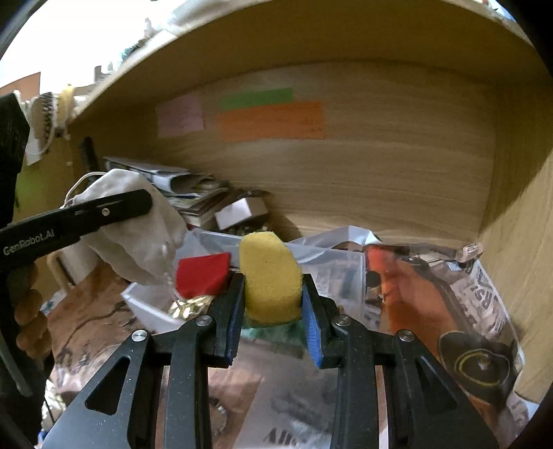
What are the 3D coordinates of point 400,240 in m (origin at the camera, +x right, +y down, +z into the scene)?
(0.237, 0.021, 0.340)

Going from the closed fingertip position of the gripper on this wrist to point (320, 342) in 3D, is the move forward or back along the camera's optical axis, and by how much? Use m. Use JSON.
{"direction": "back", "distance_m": 0.060}

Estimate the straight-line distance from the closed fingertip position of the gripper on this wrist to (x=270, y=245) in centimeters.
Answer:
2.7

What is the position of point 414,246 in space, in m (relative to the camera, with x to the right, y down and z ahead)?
(0.266, 0.033, 0.331)

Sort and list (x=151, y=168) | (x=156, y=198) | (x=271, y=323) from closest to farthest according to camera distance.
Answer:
(x=271, y=323) < (x=156, y=198) < (x=151, y=168)

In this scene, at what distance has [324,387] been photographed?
164 mm

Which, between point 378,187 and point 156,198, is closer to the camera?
point 156,198

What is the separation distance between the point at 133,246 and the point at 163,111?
0.427m

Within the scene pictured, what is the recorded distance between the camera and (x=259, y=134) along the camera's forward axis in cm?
35.3

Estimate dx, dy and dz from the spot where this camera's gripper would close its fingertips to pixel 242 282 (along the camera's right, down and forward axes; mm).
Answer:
(-16, -9, -21)

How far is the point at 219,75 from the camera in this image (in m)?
0.284

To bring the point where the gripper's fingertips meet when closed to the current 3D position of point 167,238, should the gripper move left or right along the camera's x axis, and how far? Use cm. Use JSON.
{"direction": "left", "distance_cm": 7.3}

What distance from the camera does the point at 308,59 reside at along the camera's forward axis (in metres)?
0.240

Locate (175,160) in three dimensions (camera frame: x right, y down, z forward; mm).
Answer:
(-225, -163, 450)

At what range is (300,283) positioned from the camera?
0.109m

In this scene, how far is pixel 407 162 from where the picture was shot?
27.5 centimetres

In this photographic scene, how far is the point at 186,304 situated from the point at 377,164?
0.333 metres

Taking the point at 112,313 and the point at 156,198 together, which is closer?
the point at 156,198

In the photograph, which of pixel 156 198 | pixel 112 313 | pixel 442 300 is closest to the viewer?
pixel 156 198

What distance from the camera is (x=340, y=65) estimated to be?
0.790 feet

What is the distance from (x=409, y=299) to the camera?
248 millimetres

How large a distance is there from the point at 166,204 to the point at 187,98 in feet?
1.143

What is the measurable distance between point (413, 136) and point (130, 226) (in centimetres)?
36.6

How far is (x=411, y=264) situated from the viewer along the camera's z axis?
1.069 ft

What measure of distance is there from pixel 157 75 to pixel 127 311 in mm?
356

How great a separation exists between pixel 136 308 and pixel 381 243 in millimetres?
389
